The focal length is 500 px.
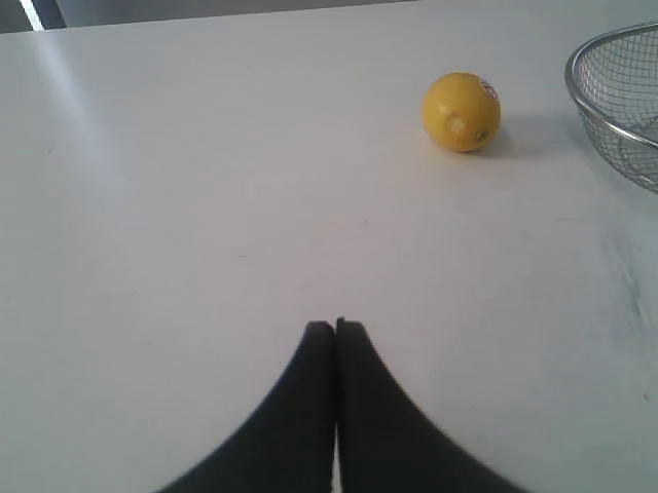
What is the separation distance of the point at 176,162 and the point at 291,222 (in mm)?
126

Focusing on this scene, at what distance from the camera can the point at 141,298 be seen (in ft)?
0.990

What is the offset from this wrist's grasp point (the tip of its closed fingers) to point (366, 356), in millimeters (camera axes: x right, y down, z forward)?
(6, -6, -21)

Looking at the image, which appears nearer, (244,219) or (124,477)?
(124,477)

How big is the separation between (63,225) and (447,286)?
26.5cm

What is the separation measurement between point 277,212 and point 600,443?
0.229 meters

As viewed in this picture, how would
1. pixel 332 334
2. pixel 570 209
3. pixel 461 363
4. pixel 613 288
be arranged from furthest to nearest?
1. pixel 570 209
2. pixel 613 288
3. pixel 461 363
4. pixel 332 334

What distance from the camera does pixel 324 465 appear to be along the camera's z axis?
0.066 metres

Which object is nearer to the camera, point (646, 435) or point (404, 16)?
point (646, 435)

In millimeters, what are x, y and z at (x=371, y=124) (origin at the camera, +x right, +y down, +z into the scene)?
(38, -86, 440)

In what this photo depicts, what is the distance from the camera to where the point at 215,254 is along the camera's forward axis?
12.87 inches

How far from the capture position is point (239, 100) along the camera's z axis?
0.489 m

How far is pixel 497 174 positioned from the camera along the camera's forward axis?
1.237ft

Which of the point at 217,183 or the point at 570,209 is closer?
the point at 570,209

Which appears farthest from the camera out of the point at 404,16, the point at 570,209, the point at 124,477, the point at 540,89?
the point at 404,16

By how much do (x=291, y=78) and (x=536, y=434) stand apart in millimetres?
401

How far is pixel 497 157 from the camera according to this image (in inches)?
15.48

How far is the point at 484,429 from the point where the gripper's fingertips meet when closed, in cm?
14.3

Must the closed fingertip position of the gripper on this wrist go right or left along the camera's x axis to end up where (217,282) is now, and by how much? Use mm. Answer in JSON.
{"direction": "left", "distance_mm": 69}

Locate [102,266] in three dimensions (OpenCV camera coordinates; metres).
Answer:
(-0.144, 0.027, 0.324)

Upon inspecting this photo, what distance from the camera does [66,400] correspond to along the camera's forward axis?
25.3 cm

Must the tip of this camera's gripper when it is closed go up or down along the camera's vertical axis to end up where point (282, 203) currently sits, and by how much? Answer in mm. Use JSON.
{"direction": "up", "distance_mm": 46}

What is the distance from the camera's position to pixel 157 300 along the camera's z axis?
300 mm

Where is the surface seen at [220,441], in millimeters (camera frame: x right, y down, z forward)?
(-49, 99, 232)

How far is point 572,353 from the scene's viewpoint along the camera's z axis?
0.257 meters

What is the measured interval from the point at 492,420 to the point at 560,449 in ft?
0.095

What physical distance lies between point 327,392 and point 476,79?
0.339 metres
